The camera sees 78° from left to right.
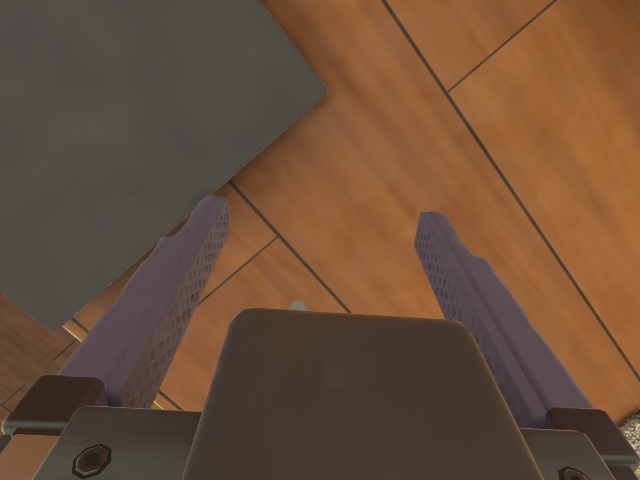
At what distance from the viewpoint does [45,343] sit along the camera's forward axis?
1039 millimetres

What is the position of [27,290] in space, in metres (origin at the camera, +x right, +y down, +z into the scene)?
(-0.158, 0.027, 0.212)

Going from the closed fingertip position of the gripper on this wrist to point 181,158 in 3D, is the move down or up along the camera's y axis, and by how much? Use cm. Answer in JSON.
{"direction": "up", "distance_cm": 3.4}

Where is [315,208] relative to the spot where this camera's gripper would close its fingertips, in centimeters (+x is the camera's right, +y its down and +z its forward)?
(-0.5, -1.3, 8.9)

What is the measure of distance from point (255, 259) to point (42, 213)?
0.393 ft

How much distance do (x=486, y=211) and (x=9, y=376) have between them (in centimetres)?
128.8

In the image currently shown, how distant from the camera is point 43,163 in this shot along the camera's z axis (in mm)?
197

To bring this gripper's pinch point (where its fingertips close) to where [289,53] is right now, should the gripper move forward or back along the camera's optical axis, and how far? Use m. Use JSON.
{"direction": "forward", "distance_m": 0.027}

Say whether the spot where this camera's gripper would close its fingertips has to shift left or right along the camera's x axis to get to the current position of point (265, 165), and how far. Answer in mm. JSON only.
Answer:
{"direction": "left", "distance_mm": 36}

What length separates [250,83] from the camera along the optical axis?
0.646 feet

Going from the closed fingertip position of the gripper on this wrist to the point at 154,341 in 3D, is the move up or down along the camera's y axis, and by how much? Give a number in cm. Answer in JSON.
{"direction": "down", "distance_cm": 3.1}

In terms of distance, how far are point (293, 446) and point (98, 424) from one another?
0.040m

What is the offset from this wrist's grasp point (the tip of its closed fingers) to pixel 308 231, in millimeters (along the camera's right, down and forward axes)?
(-9, 2, 93)

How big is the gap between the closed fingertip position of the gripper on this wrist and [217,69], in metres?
0.096

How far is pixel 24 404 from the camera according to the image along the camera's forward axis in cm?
6.8

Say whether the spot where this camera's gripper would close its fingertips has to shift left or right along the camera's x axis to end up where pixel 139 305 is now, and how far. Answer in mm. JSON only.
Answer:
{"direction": "left", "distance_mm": 46}

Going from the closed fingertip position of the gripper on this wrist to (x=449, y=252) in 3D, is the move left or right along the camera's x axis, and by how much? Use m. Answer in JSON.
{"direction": "right", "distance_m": 0.043}

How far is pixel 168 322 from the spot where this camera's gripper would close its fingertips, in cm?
8.4

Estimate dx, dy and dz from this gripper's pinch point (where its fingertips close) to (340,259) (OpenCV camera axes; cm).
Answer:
(1.2, 2.1, 10.0)

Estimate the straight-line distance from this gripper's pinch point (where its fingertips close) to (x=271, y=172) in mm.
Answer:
94
